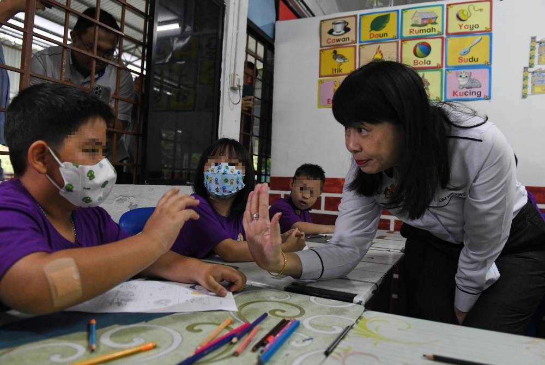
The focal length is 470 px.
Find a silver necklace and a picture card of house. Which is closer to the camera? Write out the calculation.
Silver necklace: pixel (70, 223), depth ≈ 86.5 cm
Picture card of house: pixel (422, 22), depth ≈ 253.5 cm
Comparison: 86.5 < 253.5
Closer to the camera: silver necklace
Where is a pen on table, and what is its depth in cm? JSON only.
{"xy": [224, 336], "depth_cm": 62.9}
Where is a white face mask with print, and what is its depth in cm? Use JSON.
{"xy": [85, 182], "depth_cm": 79.1}
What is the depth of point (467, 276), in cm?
107.0
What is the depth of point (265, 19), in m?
2.875
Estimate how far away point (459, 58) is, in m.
2.451
